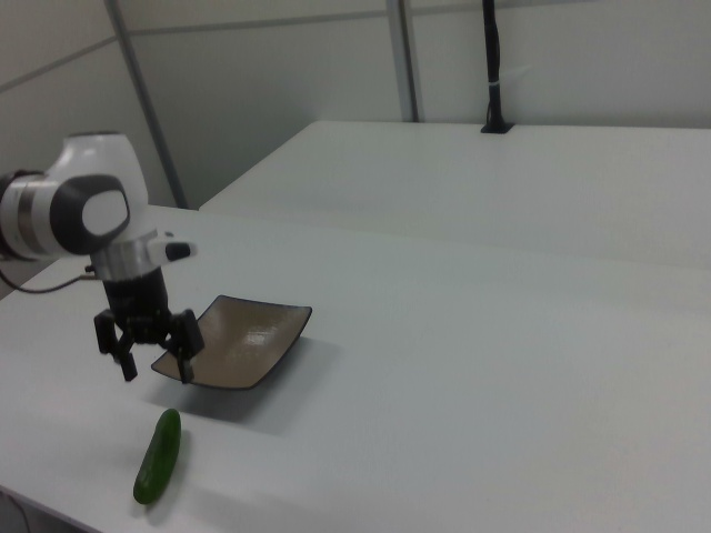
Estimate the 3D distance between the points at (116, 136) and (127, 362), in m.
0.325
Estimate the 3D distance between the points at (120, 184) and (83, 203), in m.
0.075
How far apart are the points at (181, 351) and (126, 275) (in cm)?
13.2
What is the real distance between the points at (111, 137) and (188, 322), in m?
0.257
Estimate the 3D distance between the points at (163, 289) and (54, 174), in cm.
21.2
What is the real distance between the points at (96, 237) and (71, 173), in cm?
7.7
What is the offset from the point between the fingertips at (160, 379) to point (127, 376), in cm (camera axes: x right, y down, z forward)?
-4.8, -0.3, 0.1
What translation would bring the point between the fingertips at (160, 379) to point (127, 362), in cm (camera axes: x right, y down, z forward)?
-4.7, -2.4, 0.0
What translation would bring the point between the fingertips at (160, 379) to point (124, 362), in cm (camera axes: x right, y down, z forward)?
-4.9, -2.4, -0.5
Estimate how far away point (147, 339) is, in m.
0.916
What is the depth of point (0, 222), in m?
0.748
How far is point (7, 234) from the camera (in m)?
0.751
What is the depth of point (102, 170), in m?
0.791
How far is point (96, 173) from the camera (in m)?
0.782
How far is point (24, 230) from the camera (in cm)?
74.0
